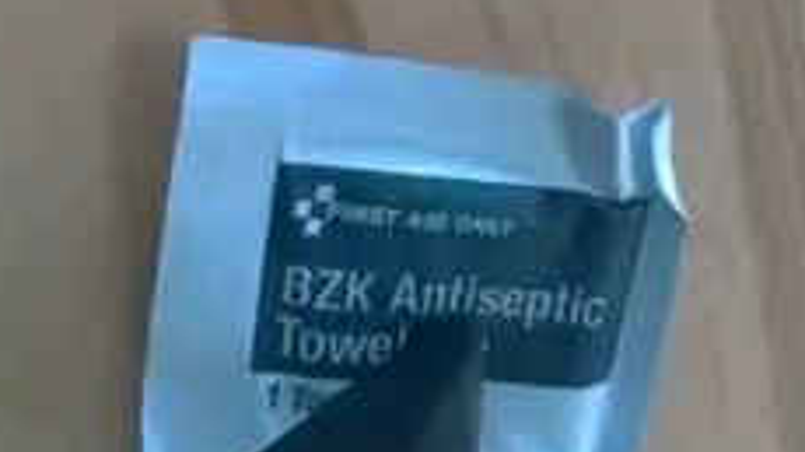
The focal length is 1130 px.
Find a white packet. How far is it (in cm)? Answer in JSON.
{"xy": [400, 190], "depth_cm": 8.9}
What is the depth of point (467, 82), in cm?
8.9
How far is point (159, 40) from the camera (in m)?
0.085
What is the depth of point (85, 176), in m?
0.087
